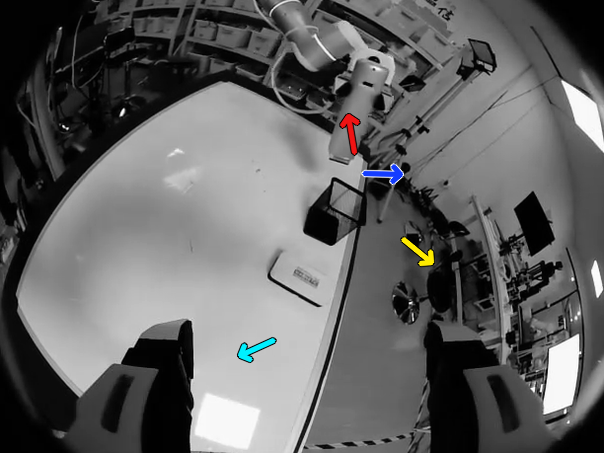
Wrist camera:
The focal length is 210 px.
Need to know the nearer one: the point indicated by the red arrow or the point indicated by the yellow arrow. the point indicated by the red arrow
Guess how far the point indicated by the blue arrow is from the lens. 195.8 cm
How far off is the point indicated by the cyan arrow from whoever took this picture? 24.9 cm
